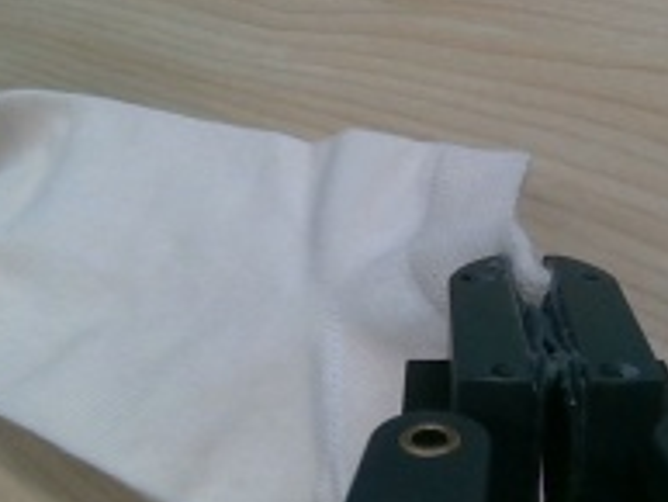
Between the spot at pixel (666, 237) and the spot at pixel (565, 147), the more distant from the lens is the spot at pixel (565, 147).
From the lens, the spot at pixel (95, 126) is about 20.2 cm away.
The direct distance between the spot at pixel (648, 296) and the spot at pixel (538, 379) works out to 9.2 cm.
